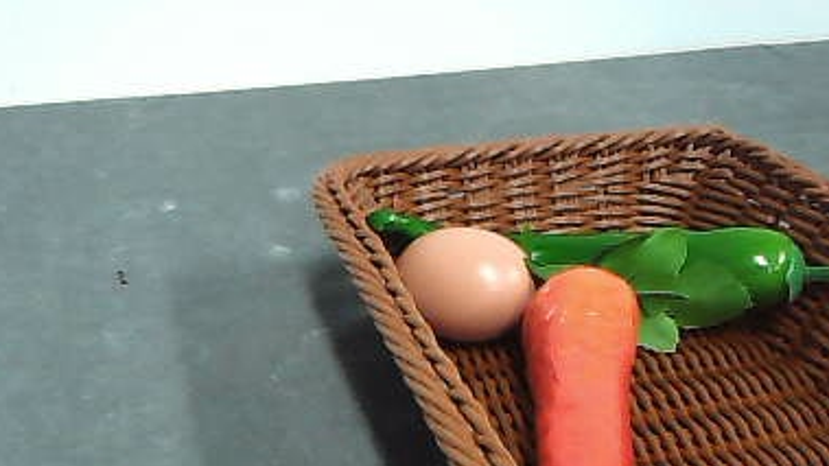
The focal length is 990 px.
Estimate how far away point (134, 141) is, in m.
0.64
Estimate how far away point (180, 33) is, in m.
0.70
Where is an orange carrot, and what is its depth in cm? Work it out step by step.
Location: (587, 418)
Opposite edges: (537, 428), (631, 431)
Apparent size = √((631 - 537)² + (431 - 428)²) = 94 px
True size ≈ 2.8 cm
Depth = focal length × true size / apparent size = 990 × 2.8 / 94 = 29.5 cm
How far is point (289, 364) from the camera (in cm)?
40.7
